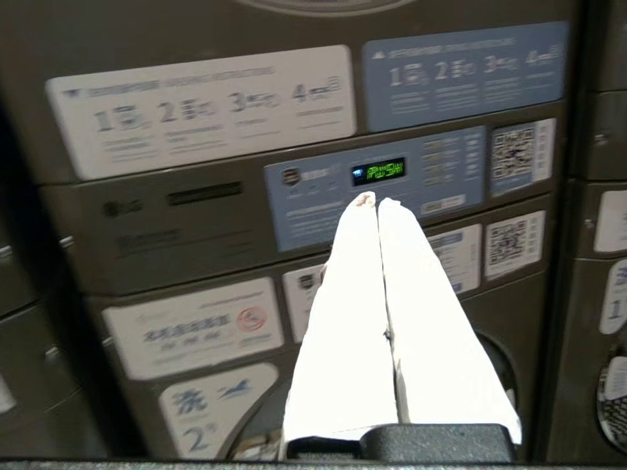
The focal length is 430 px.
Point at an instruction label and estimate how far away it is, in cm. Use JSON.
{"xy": [149, 118], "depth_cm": 41.8}
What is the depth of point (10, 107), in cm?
39.9
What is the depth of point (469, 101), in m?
0.517
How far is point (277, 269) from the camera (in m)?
0.517
